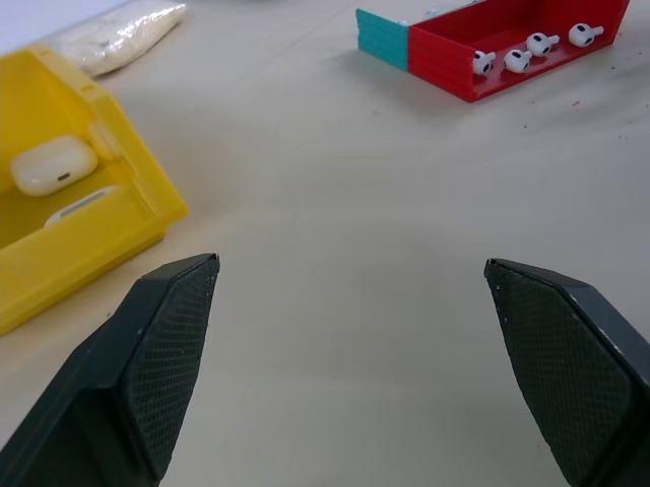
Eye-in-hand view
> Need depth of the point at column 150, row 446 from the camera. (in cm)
The depth is 6.3 cm.
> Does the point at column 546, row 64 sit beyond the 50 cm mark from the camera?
no
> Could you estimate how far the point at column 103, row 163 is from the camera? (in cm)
Roughly 27.6 cm.
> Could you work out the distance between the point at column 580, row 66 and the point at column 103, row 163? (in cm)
Roughly 35.5 cm.
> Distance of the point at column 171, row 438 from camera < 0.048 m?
no
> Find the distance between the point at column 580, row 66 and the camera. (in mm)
About 296 mm from the camera.
